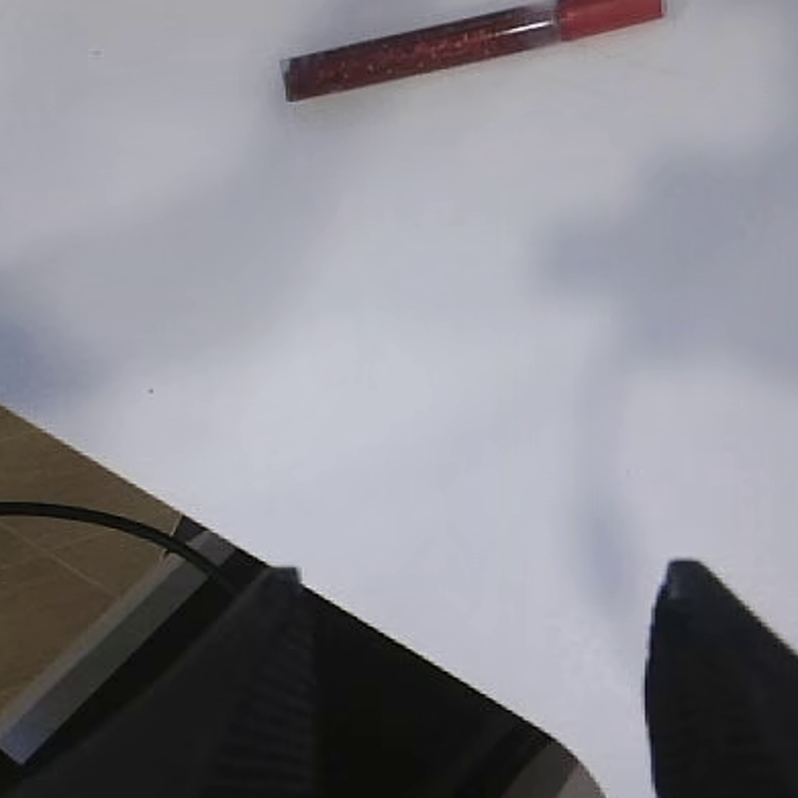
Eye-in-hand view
end effector line-up move for the red glitter glue tube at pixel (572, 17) - Right: 4cm / up: 5cm.
forward distance from the gripper tips along the approach axis to the red glitter glue tube - 24cm.
